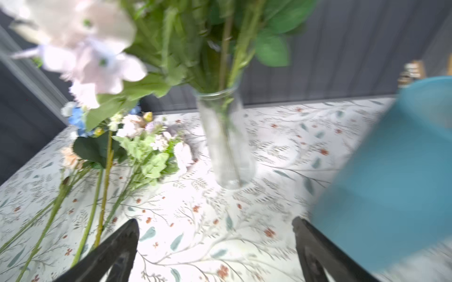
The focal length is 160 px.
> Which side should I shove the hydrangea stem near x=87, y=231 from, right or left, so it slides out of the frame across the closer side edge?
Right.
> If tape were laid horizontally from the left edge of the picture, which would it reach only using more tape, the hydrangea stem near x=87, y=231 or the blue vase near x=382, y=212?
The blue vase.
